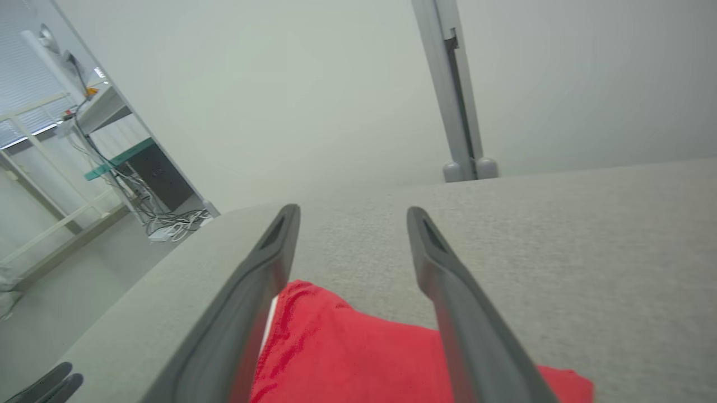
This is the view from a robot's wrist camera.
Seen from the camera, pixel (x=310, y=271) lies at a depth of 11.6 in.
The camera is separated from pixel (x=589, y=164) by 17.2 in.
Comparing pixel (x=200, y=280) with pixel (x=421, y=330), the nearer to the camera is pixel (x=421, y=330).
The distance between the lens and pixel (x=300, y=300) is 9.8 in.
